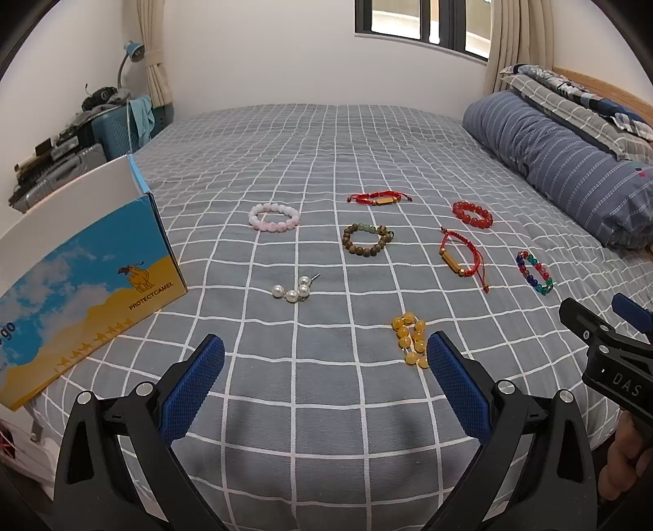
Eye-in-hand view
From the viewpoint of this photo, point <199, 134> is 33.3 inches away.
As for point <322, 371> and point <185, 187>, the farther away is point <185, 187>.
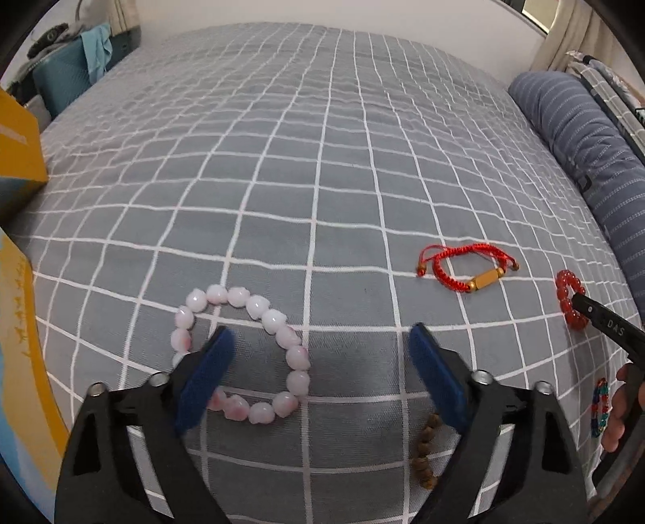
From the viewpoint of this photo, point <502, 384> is 4.5 inches away.
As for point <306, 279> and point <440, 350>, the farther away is point <306, 279>.
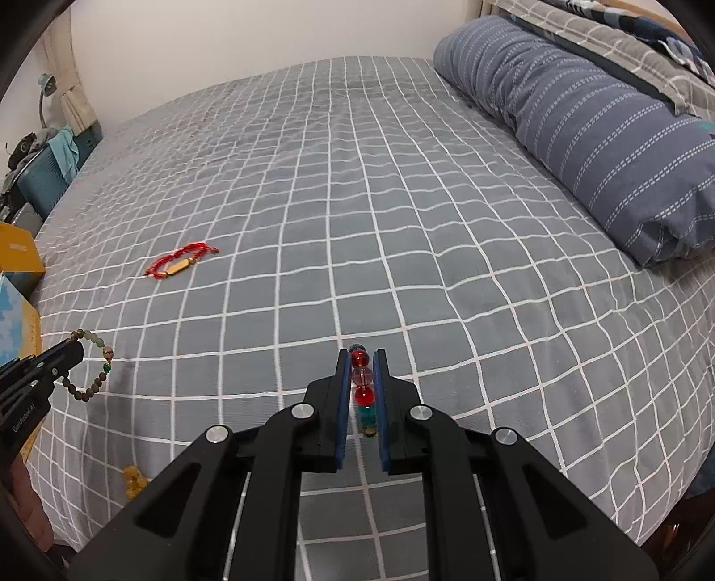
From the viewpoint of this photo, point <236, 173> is 15.3 inches away.
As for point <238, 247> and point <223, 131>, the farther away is point <223, 131>.
